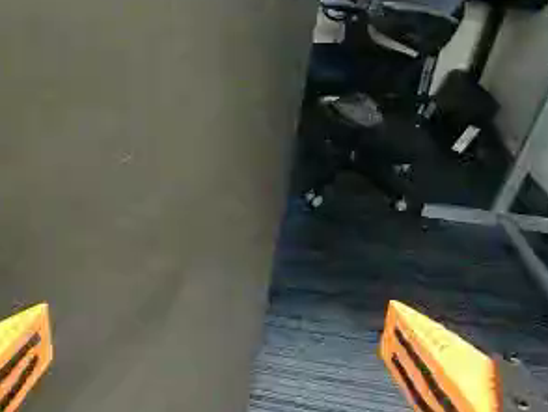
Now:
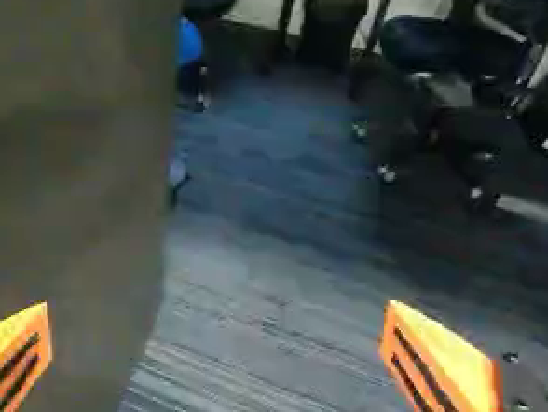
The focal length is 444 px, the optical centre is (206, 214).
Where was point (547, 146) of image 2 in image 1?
[456, 149]
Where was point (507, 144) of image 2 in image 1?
[421, 153]
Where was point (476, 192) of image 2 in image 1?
[401, 205]
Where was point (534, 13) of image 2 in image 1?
[421, 29]
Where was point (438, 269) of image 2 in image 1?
[379, 290]
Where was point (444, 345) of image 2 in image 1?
on the gripper
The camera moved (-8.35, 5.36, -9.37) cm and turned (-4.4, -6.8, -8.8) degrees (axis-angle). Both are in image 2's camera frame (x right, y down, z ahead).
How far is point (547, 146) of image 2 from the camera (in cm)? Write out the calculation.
Match in image 1: (456, 149)
Lens distortion: small
With the camera's turn undone = (456, 149) rotated by (4.4, 6.8, 8.8) degrees = (545, 154)
Parallax in y = 154 - 146 = 8 px, too small to triangulate
Depth: about 216.3 cm
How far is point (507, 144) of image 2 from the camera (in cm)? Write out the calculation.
Match in image 1: (421, 153)
Lens distortion: small
With the camera's turn undone = (421, 153) rotated by (4.4, 6.8, 8.8) degrees = (503, 153)
Parallax in y = 153 - 144 = 9 px, too small to triangulate
Depth: about 223.7 cm
